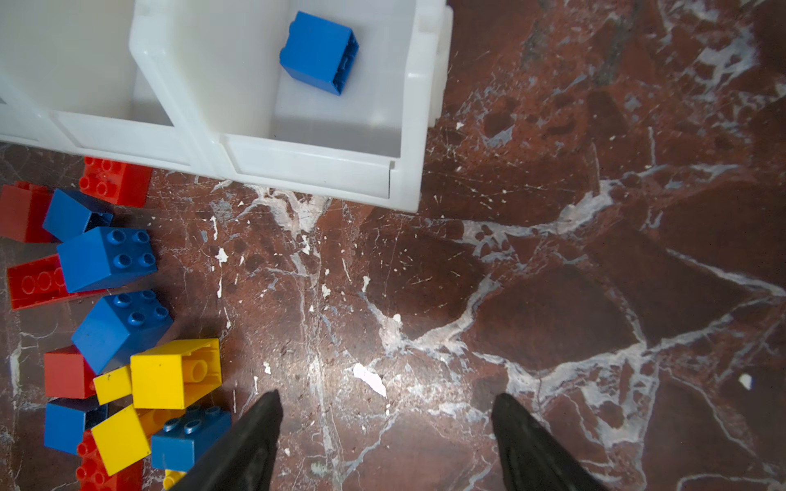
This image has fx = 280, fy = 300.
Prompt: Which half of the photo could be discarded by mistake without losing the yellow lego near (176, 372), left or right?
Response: right

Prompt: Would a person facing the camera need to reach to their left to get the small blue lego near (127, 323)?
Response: no

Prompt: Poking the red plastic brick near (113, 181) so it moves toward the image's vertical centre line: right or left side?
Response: left

